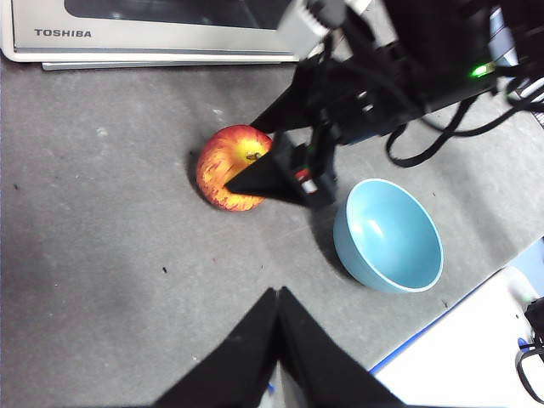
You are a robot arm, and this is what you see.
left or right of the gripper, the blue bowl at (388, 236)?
right
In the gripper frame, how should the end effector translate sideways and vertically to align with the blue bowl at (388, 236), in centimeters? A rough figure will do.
right by 12, down by 12
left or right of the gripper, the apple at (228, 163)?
left
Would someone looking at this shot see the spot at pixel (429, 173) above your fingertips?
yes
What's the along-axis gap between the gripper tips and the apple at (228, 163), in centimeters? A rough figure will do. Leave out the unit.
21
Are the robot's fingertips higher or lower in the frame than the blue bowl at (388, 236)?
lower
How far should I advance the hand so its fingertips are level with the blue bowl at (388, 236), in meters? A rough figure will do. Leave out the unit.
0.29
